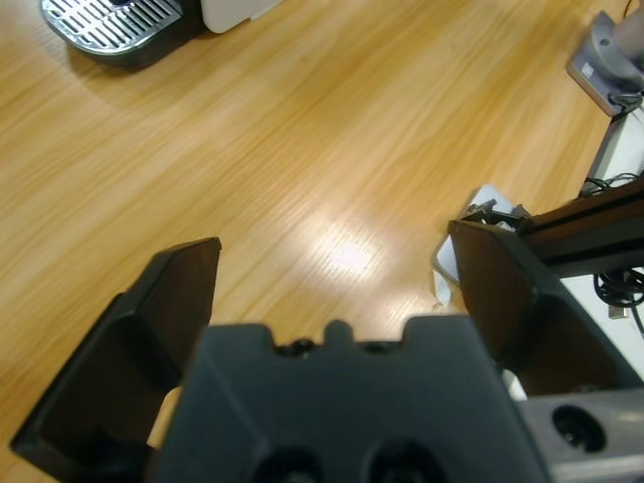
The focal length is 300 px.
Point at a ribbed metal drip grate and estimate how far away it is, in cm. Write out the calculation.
Pixel: (112, 20)
Endpoints: (52, 26), (164, 26)
Size in pixels = 164 - 52 = 112 px
Actual size ≈ 7.6 cm
Distance from the camera = focal length · actual size / size in pixels = 300 · 7.6 / 112 = 20.4 cm
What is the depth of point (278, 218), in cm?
24.5
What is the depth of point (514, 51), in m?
0.37
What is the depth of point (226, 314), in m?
0.22
